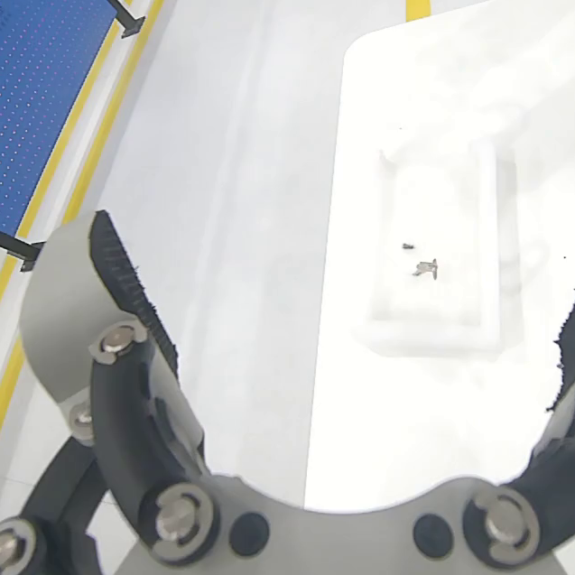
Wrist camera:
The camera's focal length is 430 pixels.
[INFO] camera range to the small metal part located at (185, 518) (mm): 58
